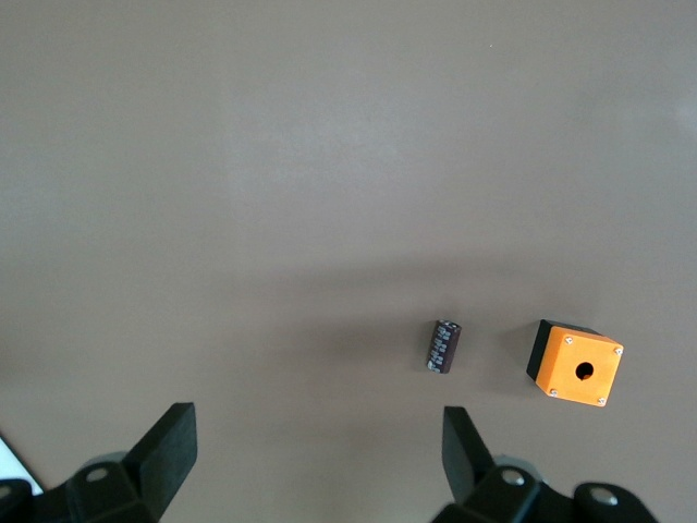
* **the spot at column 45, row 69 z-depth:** 19.9in
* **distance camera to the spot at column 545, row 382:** 19.5in
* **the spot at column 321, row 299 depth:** 21.4in
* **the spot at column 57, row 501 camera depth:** 4.1in
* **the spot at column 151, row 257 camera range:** 21.2in
